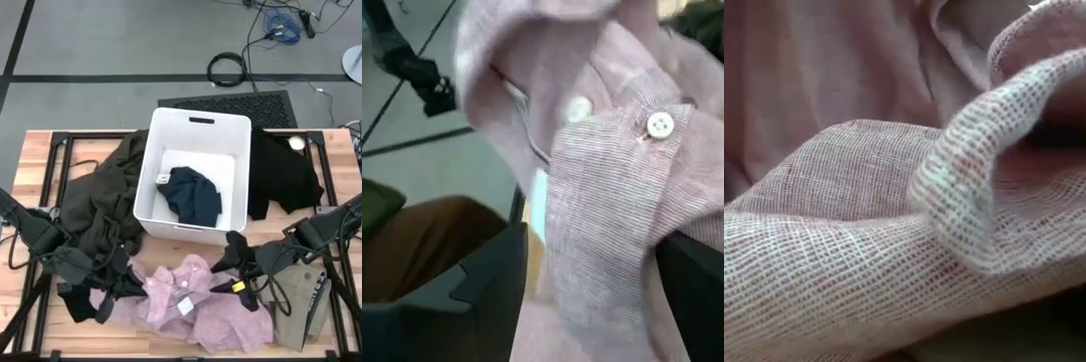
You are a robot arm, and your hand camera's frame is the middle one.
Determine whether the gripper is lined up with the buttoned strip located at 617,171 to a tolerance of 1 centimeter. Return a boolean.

False

